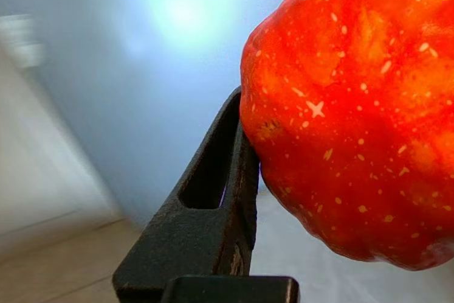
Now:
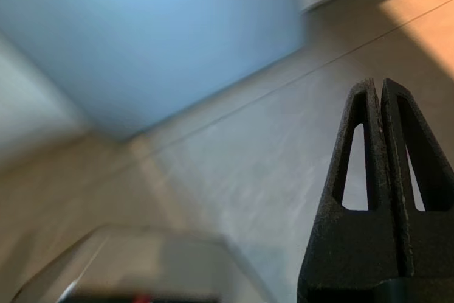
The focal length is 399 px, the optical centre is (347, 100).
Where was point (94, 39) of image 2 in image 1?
[152, 130]
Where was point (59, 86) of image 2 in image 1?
[108, 170]
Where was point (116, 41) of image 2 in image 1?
[171, 133]
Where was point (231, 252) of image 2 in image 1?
out of view
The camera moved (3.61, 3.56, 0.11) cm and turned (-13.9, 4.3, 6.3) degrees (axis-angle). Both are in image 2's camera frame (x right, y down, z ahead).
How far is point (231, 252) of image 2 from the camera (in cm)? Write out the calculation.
In image 1: out of view, so can't triangulate
Estimated depth ≈ 94.4 cm
